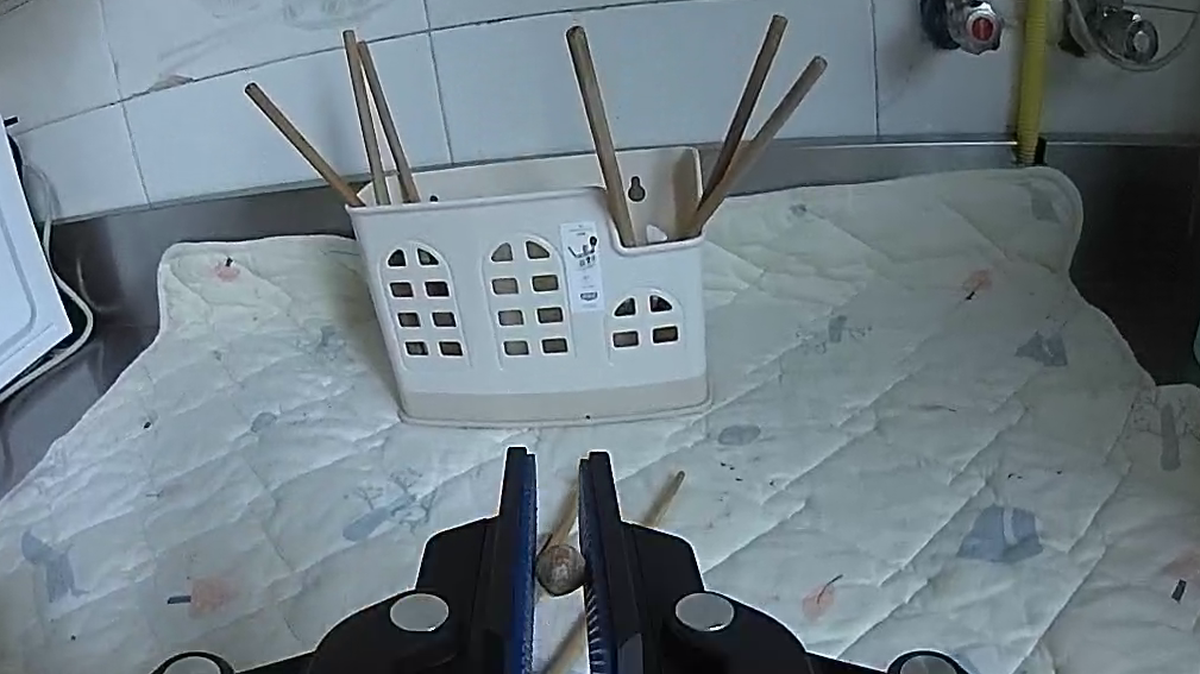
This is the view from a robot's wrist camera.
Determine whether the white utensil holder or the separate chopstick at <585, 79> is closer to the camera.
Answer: separate chopstick
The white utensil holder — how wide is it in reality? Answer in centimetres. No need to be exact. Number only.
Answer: 19
